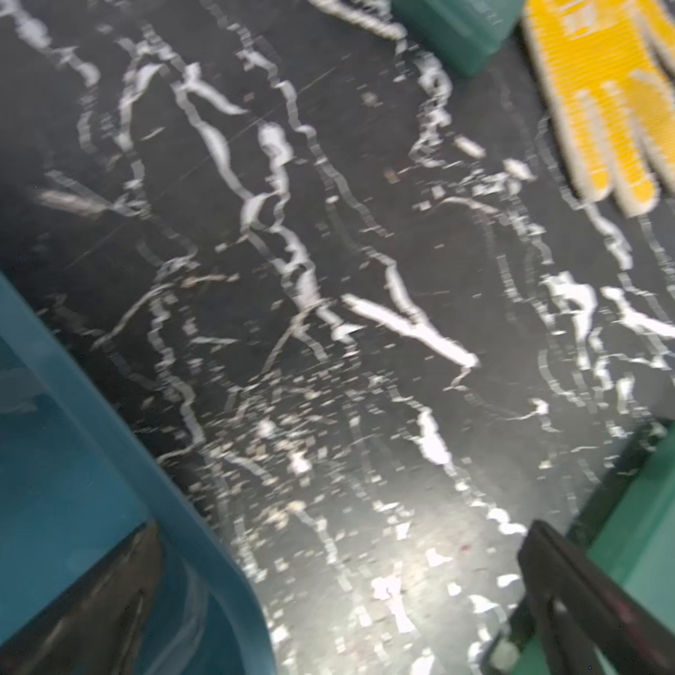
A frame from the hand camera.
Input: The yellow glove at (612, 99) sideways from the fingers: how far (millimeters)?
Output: Right: 176 millimeters.
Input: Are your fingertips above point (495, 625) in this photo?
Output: Yes.
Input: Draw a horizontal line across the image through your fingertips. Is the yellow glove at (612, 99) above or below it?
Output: Above.
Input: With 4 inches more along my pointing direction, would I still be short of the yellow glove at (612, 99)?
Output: Yes.
